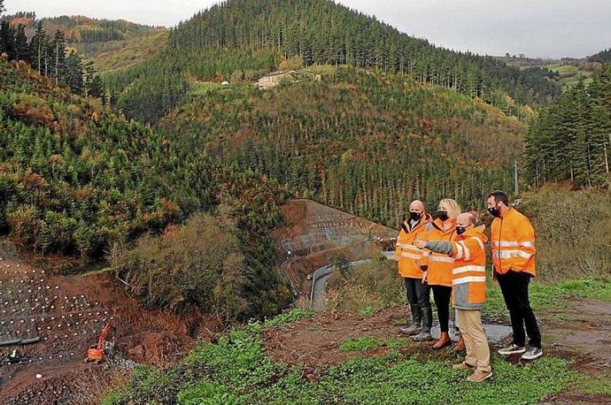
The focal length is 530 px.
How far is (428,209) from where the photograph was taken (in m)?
75.7

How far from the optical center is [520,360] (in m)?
6.68

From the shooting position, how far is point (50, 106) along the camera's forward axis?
126ft

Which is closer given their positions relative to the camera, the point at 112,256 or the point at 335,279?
the point at 112,256

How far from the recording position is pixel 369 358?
740 centimetres

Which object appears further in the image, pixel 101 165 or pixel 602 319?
pixel 101 165

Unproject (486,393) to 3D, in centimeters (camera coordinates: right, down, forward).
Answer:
(196, 207, 577)

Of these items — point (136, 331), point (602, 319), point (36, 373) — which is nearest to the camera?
point (602, 319)

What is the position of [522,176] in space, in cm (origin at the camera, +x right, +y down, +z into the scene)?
(2877, -347, 7088)

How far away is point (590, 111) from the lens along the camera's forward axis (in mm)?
48438

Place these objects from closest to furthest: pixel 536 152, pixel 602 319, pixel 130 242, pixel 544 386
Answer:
pixel 544 386 → pixel 602 319 → pixel 130 242 → pixel 536 152

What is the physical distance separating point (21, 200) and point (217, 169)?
86.4 feet

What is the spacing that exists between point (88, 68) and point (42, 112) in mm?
47557

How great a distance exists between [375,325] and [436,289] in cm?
234

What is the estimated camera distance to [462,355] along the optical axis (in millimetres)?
7047

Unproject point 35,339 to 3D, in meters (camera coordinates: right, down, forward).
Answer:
(-11.45, 5.81, 22.64)

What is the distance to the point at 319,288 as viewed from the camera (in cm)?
4712

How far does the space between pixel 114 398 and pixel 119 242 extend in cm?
2315

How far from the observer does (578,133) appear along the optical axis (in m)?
48.5

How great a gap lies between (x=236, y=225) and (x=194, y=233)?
11.0m

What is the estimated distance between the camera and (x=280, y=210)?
57.4 m

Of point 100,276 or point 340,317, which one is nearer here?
point 340,317

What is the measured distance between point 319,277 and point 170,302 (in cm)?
2327
